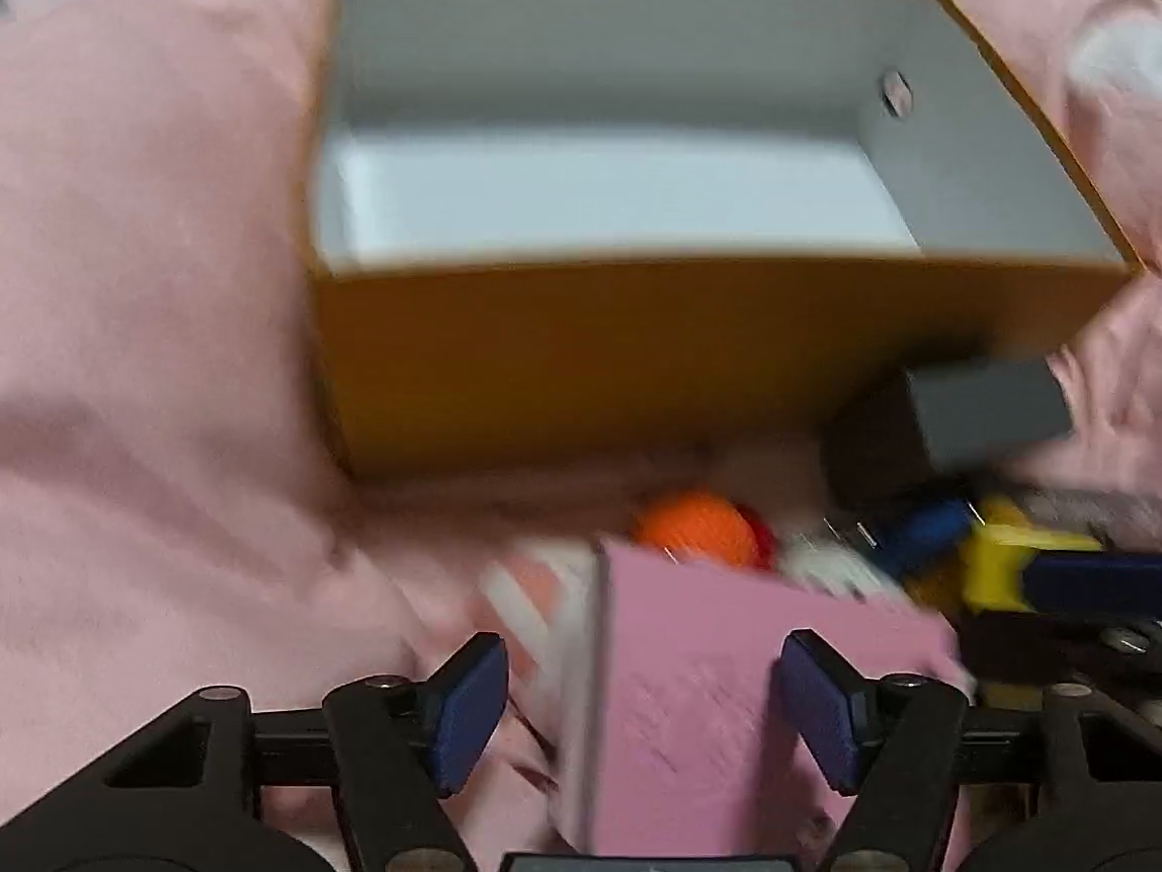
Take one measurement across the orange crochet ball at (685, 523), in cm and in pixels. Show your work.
Physical span ≈ 4.1 cm
Opposite edges: (641, 515), (756, 536)
Span in the image = √((756 - 641)² + (536 - 515)²) = 117 px
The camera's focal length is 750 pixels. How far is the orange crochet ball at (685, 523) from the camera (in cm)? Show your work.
Distance from the camera = focal length × physical span / span in the image = 750 × 4.1 / 117 = 26.3 cm
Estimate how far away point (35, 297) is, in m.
0.13
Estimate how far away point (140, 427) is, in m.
0.14
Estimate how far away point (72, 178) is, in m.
0.14
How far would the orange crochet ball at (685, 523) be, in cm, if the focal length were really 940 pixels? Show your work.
Distance from the camera = focal length × physical span / span in the image = 940 × 4.1 / 117 = 32.9 cm
